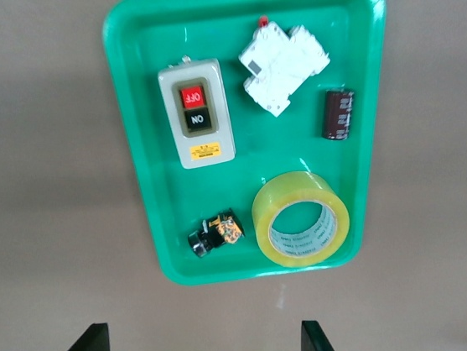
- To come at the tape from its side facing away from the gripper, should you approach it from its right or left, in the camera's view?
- Right
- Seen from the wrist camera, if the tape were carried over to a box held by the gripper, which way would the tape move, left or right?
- Left
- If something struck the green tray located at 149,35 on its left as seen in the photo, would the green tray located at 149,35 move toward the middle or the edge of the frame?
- The middle
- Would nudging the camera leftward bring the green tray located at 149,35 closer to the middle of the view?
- Yes
